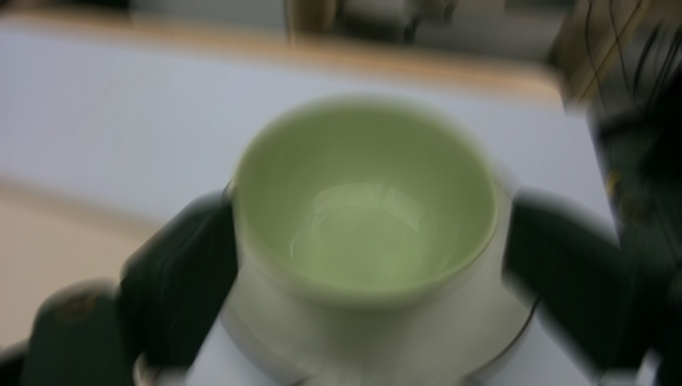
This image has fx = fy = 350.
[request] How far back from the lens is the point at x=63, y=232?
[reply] That's 224 millimeters.
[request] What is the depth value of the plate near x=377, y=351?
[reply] Roughly 167 millimeters.
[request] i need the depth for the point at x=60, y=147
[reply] That's 283 millimeters.
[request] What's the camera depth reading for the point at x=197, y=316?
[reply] It's about 74 millimeters away.
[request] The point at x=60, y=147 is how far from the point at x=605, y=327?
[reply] Roughly 359 millimeters in a straight line.
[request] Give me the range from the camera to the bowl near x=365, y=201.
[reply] I'd estimate 215 millimeters.
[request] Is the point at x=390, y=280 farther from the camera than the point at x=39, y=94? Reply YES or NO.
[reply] NO
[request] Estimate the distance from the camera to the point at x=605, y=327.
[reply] Somewhere near 67 millimeters.
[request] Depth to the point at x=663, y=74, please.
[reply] It's about 1210 millimeters away.
